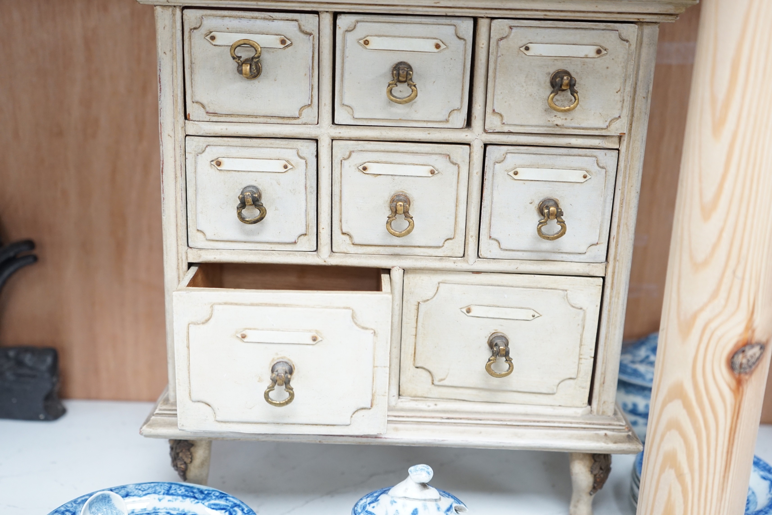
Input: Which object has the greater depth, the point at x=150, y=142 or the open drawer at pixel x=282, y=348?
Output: The point at x=150, y=142.
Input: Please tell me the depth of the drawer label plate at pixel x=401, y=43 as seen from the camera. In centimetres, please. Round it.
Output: 59 centimetres.
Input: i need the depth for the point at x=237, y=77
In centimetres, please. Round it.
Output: 60 centimetres.
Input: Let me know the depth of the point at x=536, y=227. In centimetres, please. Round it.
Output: 61 centimetres.
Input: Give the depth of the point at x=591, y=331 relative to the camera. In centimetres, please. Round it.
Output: 63 centimetres.
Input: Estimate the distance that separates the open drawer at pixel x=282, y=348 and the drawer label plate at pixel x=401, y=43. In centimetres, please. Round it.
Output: 20 centimetres.
